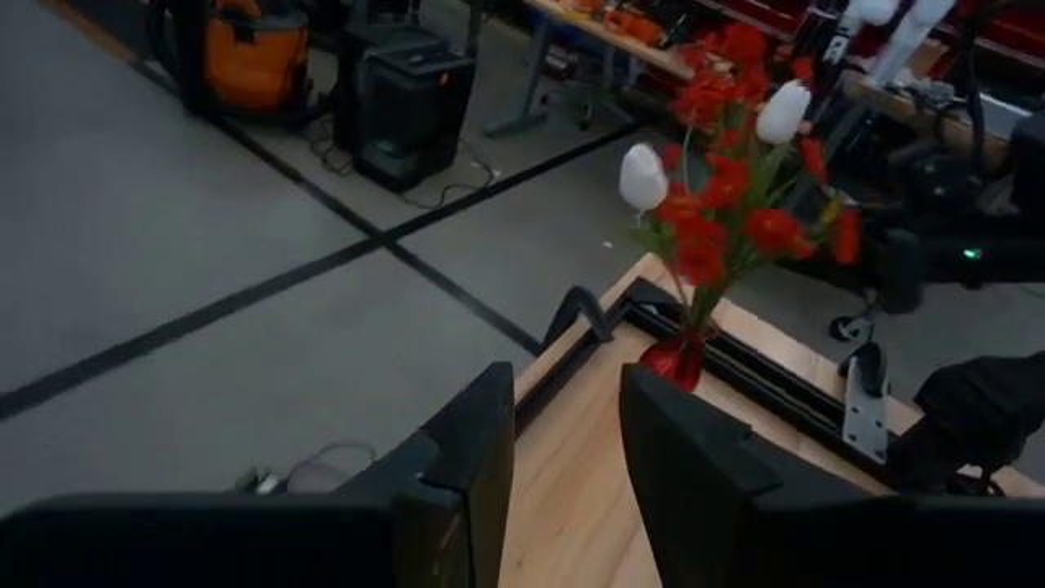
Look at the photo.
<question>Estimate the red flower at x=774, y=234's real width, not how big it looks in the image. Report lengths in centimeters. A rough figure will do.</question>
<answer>4 cm wide.</answer>
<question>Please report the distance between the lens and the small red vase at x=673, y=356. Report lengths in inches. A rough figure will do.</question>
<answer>I'd estimate 22 in.</answer>
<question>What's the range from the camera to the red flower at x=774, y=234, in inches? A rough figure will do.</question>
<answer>Estimated at 16 in.</answer>
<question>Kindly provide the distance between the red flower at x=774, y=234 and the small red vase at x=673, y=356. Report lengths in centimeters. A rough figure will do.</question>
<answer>It comes to 20 cm.</answer>
